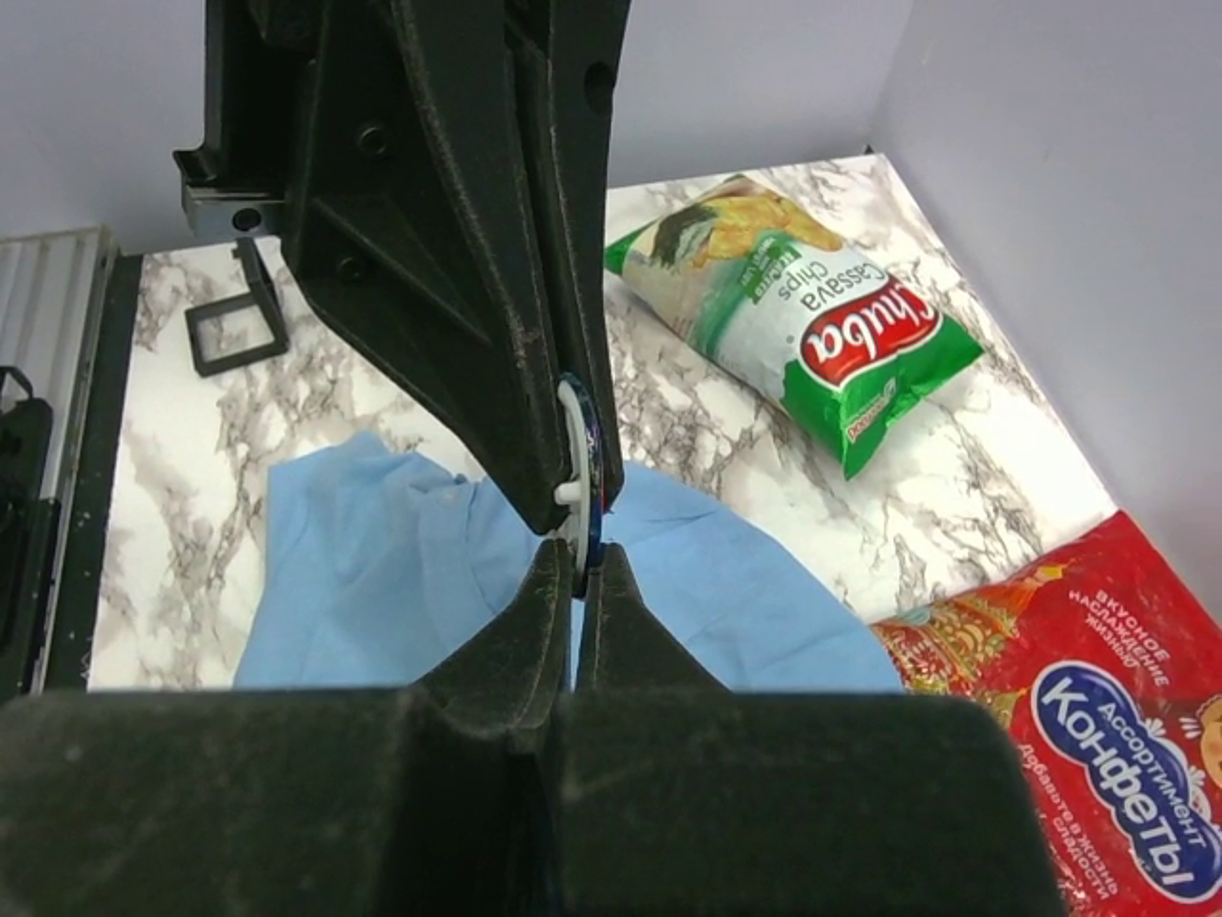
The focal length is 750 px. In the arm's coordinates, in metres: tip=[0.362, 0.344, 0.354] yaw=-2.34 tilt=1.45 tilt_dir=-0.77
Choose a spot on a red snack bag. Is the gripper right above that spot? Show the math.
Red snack bag: at (1089, 707)
Where the gripper would land: (585, 561)
Gap right in the picture ~ 0.294 m
Gap up in the picture ~ 0.049 m (measured in the arm's xy plane; from this camera angle, the point appears below the landing spot)
Picture right, in the arm's axes = (cos(yaw), sin(yaw)) = (cos(-2.34), sin(-2.34)) = (-0.696, -0.718)
Picture up, in the arm's axes = (-sin(yaw), cos(yaw)) = (0.718, -0.696)
Move = gap right * picture right + gap up * picture up = 0.294 * (-0.696, -0.718) + 0.049 * (0.718, -0.696) = (-0.169, -0.245) m
Target = tip + move = (0.362, 0.344) + (-0.169, -0.245) = (0.193, 0.099) m
Length of the move = sqrt((-0.169)**2 + (-0.245)**2) = 0.298 m
Lined up (within 0.02 m)? 0.298 >= 0.02, so no
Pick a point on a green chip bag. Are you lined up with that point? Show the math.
Green chip bag: at (802, 325)
Where the gripper would land: (585, 561)
Gap right in the picture ~ 0.151 m
Gap up in the picture ~ 0.297 m
Picture right, in the arm's axes = (cos(yaw), sin(yaw)) = (cos(-2.34), sin(-2.34)) = (-0.696, -0.718)
Picture up, in the arm's axes = (-sin(yaw), cos(yaw)) = (0.718, -0.696)
Move = gap right * picture right + gap up * picture up = 0.151 * (-0.696, -0.718) + 0.297 * (0.718, -0.696) = (0.108, -0.315) m
Target = tip + move = (0.362, 0.344) + (0.108, -0.315) = (0.470, 0.029) m
Length of the move = sqrt(0.108**2 + (-0.315)**2) = 0.333 m
Lined up (within 0.02 m)? 0.333 >= 0.02, so no
